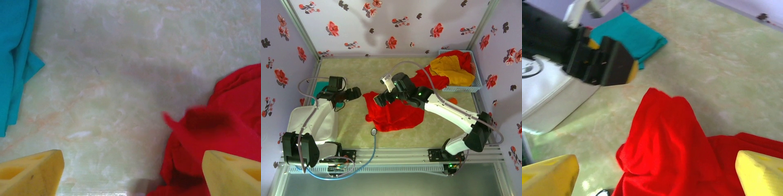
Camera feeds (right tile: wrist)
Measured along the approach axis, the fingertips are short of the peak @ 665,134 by 13.9 centimeters.
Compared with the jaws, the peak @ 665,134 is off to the right.
